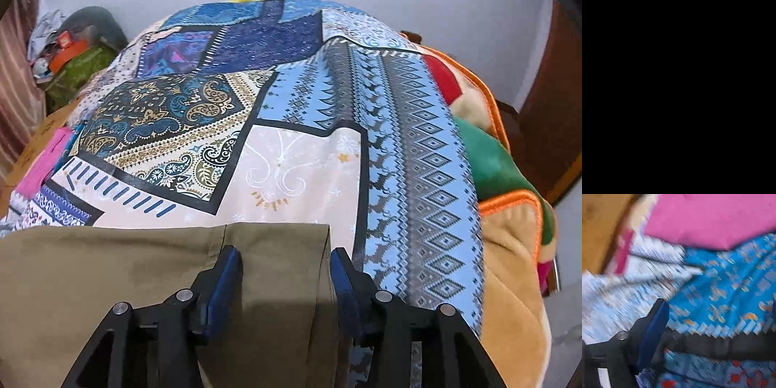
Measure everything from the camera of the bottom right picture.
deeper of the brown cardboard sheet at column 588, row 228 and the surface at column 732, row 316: brown cardboard sheet at column 588, row 228
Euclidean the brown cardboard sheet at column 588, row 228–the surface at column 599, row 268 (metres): 0.163
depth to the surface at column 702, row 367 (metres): 0.178
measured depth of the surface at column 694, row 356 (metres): 0.190
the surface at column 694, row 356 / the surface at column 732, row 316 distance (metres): 0.066
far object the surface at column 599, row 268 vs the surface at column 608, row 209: surface at column 608, row 209
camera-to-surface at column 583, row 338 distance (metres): 0.234
